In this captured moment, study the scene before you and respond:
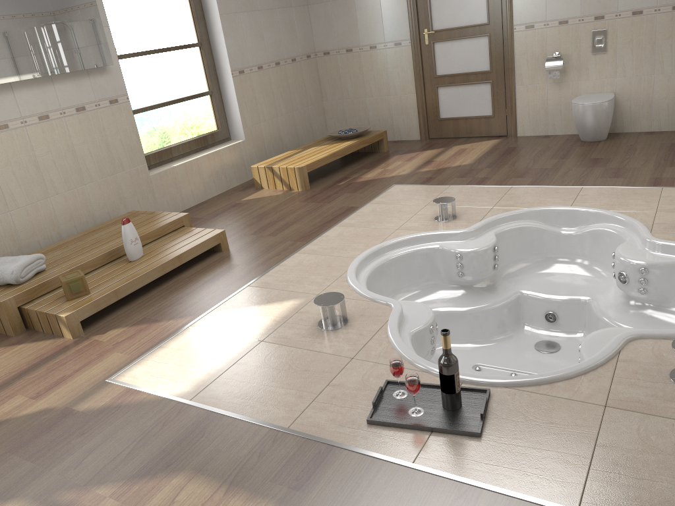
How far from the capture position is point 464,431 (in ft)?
6.41

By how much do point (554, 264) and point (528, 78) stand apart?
102 inches

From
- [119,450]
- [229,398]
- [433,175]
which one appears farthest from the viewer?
[433,175]

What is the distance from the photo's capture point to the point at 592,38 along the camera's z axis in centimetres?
528

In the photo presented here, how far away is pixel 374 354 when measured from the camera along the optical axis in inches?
99.3

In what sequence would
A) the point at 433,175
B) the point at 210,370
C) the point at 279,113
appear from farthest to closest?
the point at 279,113 → the point at 433,175 → the point at 210,370

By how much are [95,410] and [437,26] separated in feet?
16.6

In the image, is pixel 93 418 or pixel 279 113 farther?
pixel 279 113

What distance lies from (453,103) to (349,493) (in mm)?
5133

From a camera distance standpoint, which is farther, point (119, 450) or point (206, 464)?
point (119, 450)

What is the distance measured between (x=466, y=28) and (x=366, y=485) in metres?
5.13

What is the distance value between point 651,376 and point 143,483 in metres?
1.82

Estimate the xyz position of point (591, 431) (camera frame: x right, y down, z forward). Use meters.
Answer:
(0.82, 0.58, 1.89)

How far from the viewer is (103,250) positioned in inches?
148

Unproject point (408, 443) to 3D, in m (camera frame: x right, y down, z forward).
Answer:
(0.24, 0.64, 1.97)

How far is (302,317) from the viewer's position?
2.95 meters

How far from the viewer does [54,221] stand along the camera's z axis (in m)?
4.19

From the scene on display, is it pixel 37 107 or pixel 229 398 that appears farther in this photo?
pixel 37 107

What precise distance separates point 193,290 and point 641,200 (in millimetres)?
2874

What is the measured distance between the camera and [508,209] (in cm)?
396

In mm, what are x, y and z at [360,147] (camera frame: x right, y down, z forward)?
(234, -1058, 5845)

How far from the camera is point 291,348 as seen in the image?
105 inches

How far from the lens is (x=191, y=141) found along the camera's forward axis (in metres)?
5.46
